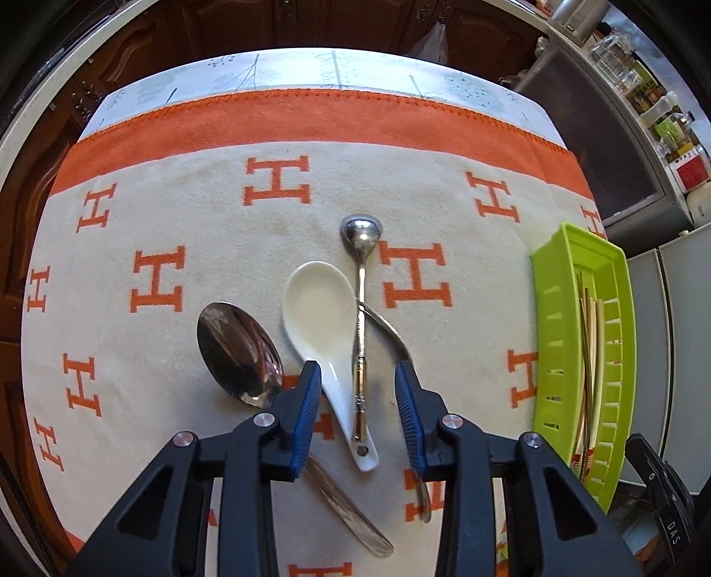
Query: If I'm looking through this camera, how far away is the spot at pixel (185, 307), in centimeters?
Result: Depth: 15.0 centimeters.
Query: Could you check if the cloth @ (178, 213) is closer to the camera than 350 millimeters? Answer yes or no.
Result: Yes.
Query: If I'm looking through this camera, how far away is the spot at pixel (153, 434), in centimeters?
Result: That's 12.9 centimeters.
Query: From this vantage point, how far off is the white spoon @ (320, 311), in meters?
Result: Around 0.157 meters.
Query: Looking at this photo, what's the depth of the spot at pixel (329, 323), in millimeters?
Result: I'd estimate 157 millimeters.
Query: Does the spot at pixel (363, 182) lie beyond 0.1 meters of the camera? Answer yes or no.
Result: Yes.
